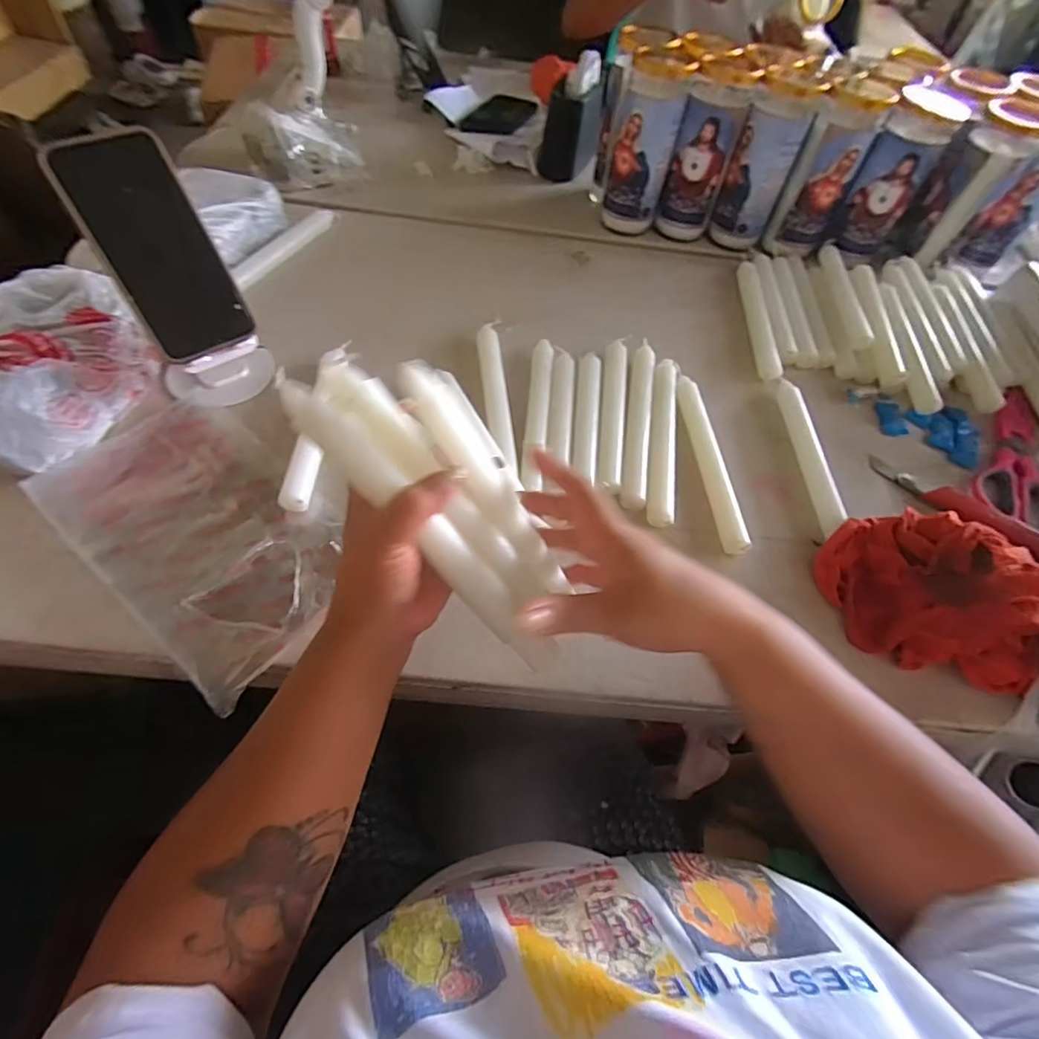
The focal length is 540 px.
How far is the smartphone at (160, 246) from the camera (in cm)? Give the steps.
Opposite edges: (90, 134), (210, 353)
Real span across the line of sight ~ 19.6 cm
Span in the image = sqrt((210 - 90)**2 + (353 - 134)**2) = 250 px
Depth = focal length * real span / span in the image = 540 * 19.6 / 250 = 42.3 cm
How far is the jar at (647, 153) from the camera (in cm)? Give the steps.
Opposite edges: (664, 54), (617, 233)
Real span across the line of sight ~ 22.8 cm
Span in the image = sqrt((664 - 617)**2 + (233 - 54)**2) = 185 px
Depth = focal length * real span / span in the image = 540 * 22.8 / 185 = 66.6 cm
